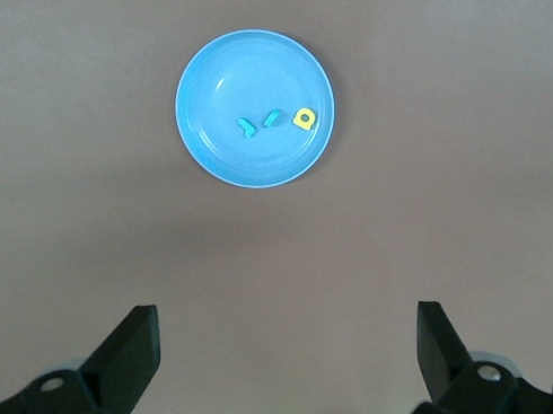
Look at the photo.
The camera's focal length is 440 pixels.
State the lateral offset of the blue plate seen at (x=248, y=75) with respect to the gripper tips. Give it in m. No need to be exact.
0.08 metres left
Looking at the wrist feed, should the fingers be moved up or down to point at the blue plate seen at (x=248, y=75)?
up
In the approach direction, what's the distance between the fingertips and the blue plate seen at (x=248, y=75)? Give it in m. No need to be exact.
approximately 0.40 metres
